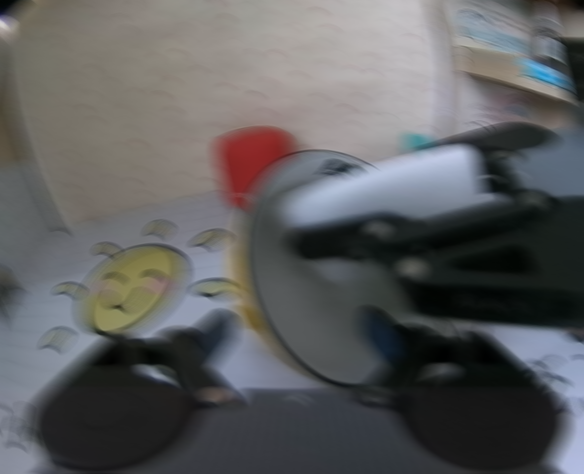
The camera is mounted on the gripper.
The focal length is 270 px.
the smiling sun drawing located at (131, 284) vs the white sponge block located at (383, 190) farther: the smiling sun drawing
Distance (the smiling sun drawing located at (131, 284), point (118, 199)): 6.8 in
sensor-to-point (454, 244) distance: 3.3 in
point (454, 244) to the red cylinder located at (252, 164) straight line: 8.2 in
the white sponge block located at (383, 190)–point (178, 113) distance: 10.5 in
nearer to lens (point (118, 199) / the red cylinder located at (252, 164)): the red cylinder located at (252, 164)
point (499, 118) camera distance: 10.7 in
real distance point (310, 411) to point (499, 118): 16.1 in
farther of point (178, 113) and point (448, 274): point (178, 113)
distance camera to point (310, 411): 2.2 in
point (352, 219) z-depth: 4.7 in
